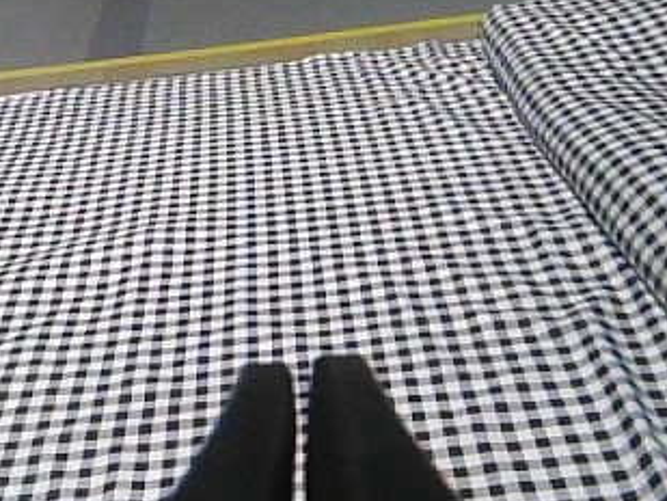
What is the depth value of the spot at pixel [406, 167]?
approximately 1.1 metres
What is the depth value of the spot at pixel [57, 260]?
approximately 1.1 metres
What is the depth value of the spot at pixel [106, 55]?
approximately 3.0 metres
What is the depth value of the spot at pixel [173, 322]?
approximately 0.9 metres
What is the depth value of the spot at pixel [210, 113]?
approximately 1.3 metres
